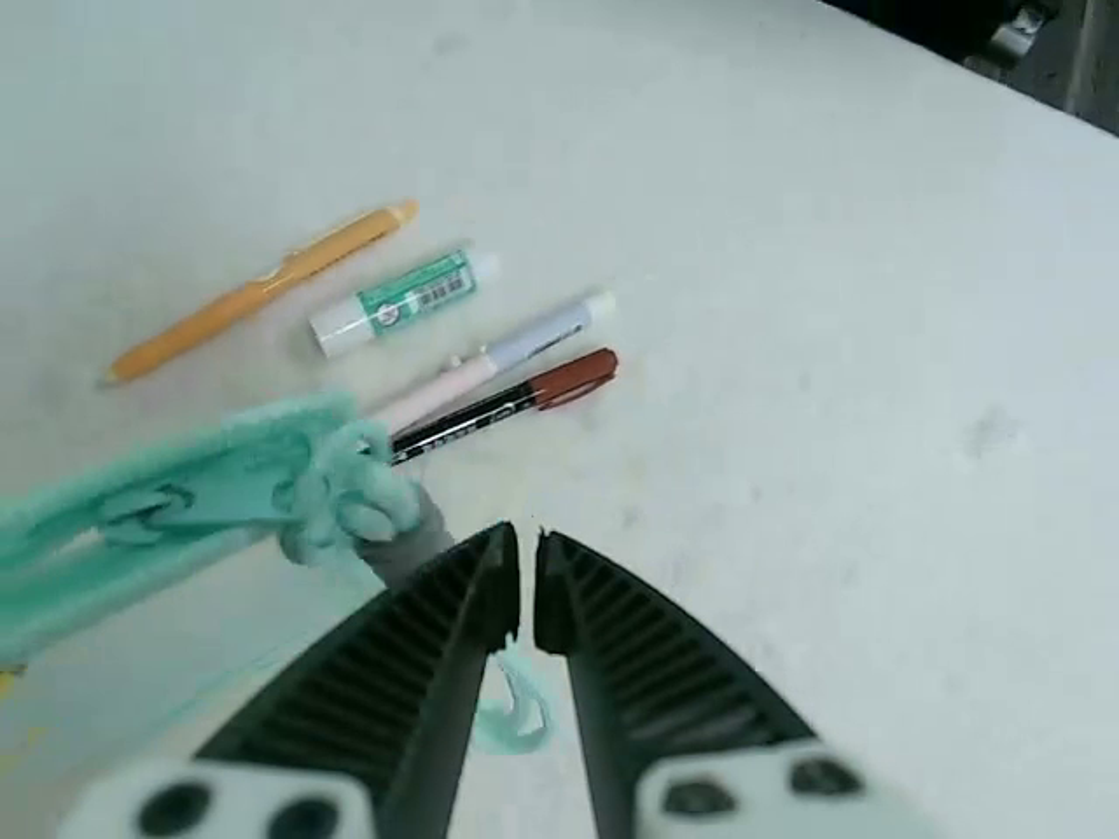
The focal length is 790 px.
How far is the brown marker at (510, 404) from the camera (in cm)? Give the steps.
True span ≈ 10.0 cm
Endpoints: (393, 451), (617, 362)
Apparent span = √((617 − 393)² + (451 − 362)²) = 241 px
Depth = focal length × true span / apparent span = 790 × 10.0 / 241 = 32.8 cm
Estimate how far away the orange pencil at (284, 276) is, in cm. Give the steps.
True span ≈ 14.6 cm
Endpoints: (105, 381), (415, 201)
Apparent span = √((415 − 105)² + (381 − 201)²) = 358 px
Depth = focal length × true span / apparent span = 790 × 14.6 / 358 = 32.2 cm
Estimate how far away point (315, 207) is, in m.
0.346
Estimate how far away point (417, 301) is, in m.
0.329
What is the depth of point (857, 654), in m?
0.330
